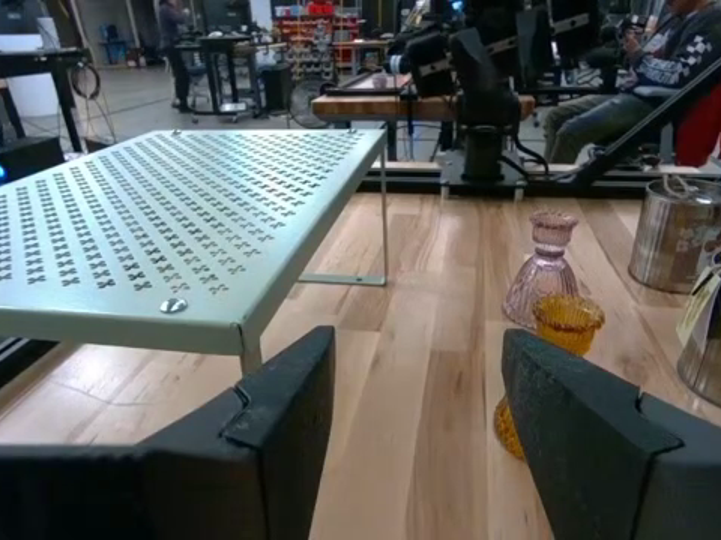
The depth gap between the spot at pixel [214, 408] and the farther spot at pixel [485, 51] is 405 millimetres.
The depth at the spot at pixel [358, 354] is 396 millimetres.
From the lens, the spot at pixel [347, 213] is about 692 millimetres away.
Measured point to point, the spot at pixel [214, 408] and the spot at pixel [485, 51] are 490 millimetres apart.
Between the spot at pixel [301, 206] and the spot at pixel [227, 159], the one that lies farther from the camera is the spot at pixel [227, 159].
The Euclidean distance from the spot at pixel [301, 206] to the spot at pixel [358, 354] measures 172 millimetres.
